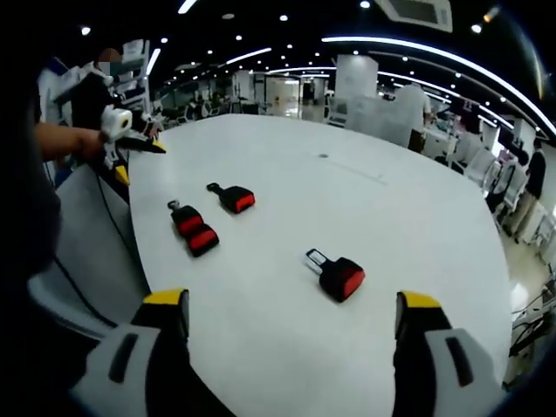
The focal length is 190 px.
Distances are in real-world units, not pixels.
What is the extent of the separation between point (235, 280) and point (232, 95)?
7.130 metres

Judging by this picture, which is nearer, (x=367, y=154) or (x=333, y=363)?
(x=333, y=363)

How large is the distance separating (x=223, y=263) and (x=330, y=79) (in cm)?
676.5

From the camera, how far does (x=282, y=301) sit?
21.1 centimetres

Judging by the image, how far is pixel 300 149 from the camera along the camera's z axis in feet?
2.242

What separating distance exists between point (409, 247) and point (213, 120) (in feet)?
5.780

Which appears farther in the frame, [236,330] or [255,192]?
[255,192]

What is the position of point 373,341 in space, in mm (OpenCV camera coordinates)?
(111, 157, 154)

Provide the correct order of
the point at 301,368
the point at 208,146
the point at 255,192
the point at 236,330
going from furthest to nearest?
1. the point at 208,146
2. the point at 255,192
3. the point at 236,330
4. the point at 301,368

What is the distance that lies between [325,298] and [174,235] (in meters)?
0.283

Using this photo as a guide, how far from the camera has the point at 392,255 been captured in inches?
10.33

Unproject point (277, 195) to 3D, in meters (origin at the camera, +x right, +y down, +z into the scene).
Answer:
(-0.002, -0.028, 0.410)

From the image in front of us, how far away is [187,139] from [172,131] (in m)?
0.604

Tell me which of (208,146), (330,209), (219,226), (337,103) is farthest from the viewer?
(337,103)

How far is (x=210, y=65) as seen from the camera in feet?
17.000

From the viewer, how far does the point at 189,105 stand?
199.67 inches

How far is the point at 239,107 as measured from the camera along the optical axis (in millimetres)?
5233

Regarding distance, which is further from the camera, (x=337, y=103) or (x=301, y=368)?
(x=337, y=103)

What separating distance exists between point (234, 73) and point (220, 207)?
24.630ft

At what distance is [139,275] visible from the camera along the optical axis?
9.86 inches

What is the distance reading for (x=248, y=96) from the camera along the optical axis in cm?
574.1

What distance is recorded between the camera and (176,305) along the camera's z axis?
8.3 centimetres

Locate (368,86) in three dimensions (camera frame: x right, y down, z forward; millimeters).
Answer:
(2388, -3286, 3706)
